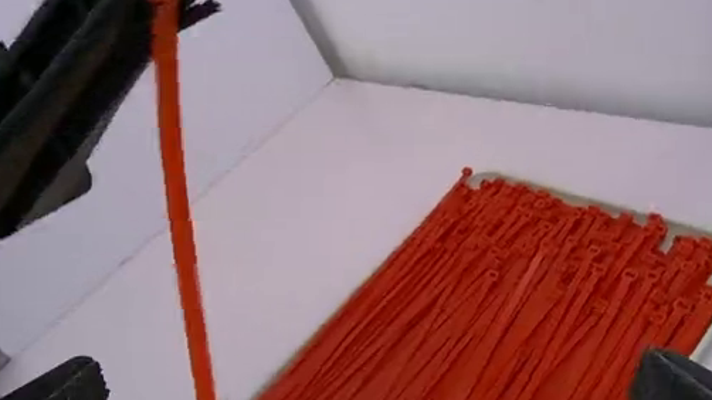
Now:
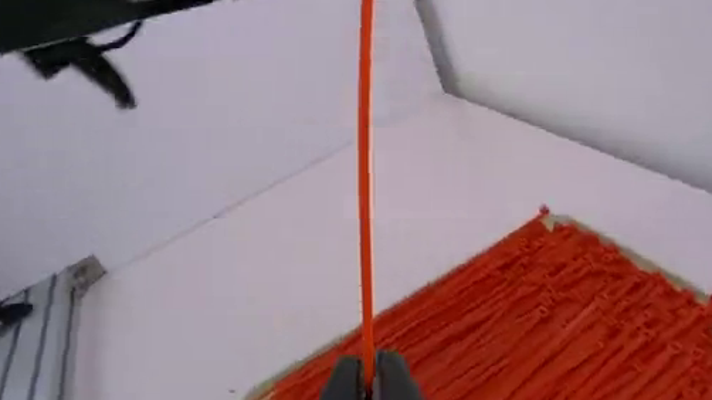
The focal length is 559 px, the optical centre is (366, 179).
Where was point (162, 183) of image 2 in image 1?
[52, 243]
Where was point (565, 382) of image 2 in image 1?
[533, 341]
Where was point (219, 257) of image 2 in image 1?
[137, 307]
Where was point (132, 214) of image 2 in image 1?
[25, 286]
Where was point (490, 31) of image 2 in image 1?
[367, 5]
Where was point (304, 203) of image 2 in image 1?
[217, 225]
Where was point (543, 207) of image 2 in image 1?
[466, 169]
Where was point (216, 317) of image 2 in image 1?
[148, 373]
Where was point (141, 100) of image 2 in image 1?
hidden
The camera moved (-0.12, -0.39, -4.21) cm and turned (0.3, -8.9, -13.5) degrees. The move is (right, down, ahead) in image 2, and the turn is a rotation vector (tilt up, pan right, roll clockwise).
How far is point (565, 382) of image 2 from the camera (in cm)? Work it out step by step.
Same point in image 1: (533, 341)
Lens distortion: small
Corrected for the turn = (533, 341) rotated by (-0.3, 8.9, 13.5) degrees = (586, 400)
Shift in x = 586 - 565 = 21 px
Pixels from centre = 586 - 366 = 220 px
Depth = (focal length * move right - pixels from centre * move ahead) / shift = (559 * (-0.12) - 220 * (-4.21)) / 21 = (-67.08 - (-926.2)) / 21 = 859.12 / 21 = 40.9 cm
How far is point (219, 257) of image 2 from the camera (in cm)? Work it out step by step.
Same point in image 1: (137, 307)
Lens distortion: small
Corrected for the turn = (137, 307) rotated by (-0.3, 8.9, 13.5) degrees = (210, 259)
Shift in x = 210 - 219 = -9 px, too small to triangulate
Estimated depth ~ 75.0 cm
